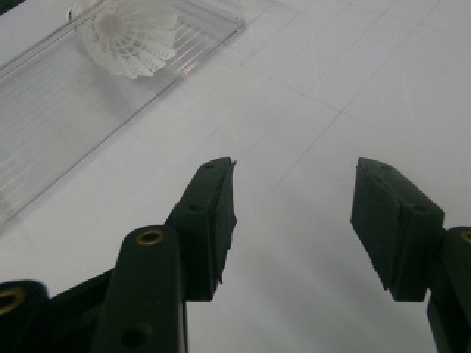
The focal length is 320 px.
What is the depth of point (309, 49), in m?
0.24
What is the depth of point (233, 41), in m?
0.27
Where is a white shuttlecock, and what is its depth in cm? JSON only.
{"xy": [133, 33], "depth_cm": 24.2}
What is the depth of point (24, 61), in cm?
29.7
